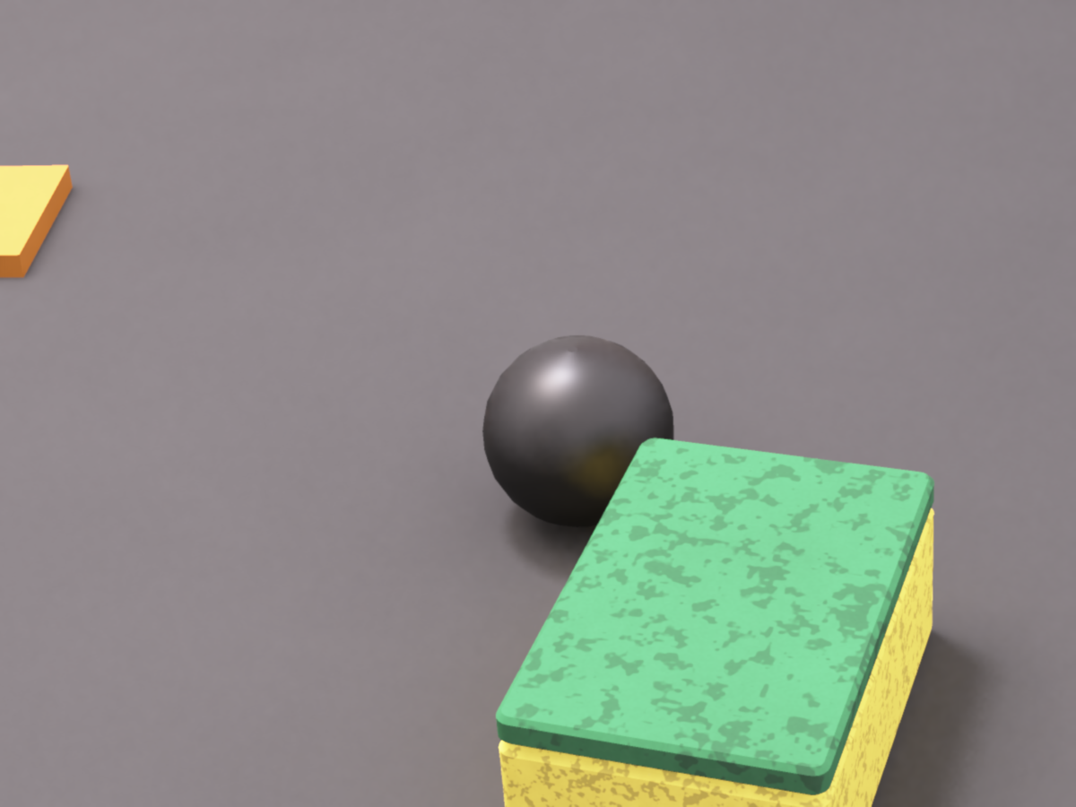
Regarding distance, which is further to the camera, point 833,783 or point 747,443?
point 747,443

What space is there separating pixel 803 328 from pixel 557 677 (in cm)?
18.4

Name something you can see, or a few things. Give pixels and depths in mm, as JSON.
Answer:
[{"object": "ball", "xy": [571, 426], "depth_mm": 513}]

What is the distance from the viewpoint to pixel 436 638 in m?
0.510

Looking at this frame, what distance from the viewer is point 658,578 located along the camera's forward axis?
459mm

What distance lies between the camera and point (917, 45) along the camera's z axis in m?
0.724

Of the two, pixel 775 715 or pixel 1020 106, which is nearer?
pixel 775 715

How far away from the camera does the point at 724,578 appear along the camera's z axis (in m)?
0.458

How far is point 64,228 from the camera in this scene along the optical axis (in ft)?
2.190

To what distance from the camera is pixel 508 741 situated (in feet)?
1.415

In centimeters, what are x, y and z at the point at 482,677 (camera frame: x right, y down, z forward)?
(-1.1, 5.3, 49.8)

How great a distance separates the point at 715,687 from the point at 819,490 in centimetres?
6.0

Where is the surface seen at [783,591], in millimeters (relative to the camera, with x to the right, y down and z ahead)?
(43, 33, 454)

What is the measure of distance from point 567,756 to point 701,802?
0.079 feet

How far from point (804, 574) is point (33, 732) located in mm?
153

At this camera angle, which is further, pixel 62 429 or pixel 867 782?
pixel 62 429

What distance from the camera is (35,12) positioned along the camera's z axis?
789mm

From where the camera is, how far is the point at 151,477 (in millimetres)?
566
